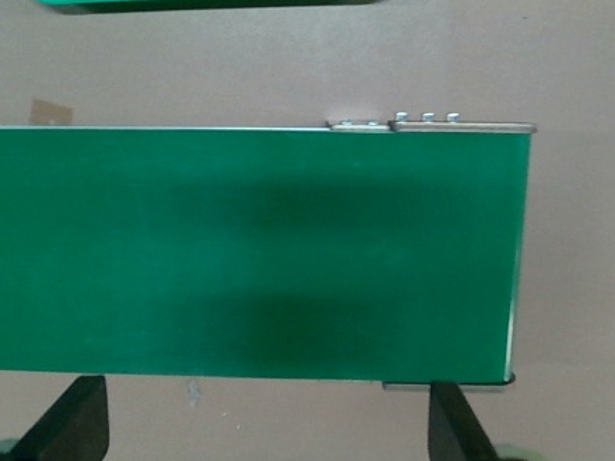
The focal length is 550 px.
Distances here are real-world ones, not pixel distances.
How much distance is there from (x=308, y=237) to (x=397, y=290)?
0.061 m

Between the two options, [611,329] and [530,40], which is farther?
[611,329]

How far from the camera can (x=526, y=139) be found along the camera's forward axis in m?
0.299

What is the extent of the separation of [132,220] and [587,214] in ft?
0.983

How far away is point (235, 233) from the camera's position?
31.6cm

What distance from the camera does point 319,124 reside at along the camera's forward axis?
0.368m

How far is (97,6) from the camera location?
353mm

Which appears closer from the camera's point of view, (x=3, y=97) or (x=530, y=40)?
(x=530, y=40)

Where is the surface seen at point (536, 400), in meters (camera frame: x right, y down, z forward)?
(0.170, 0.126, 0.413)

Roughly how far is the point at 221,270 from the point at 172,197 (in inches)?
1.99

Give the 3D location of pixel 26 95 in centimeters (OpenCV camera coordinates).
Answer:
(-19.4, -9.3, 37.1)

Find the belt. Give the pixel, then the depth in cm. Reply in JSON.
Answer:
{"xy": [180, 250], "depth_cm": 32.0}

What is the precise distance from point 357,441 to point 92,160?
0.927 feet

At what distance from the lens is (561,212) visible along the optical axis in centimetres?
37.6

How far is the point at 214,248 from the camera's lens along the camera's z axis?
319 mm

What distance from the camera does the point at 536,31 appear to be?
1.135 feet

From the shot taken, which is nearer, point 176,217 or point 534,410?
point 176,217

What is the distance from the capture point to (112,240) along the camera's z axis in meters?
0.320
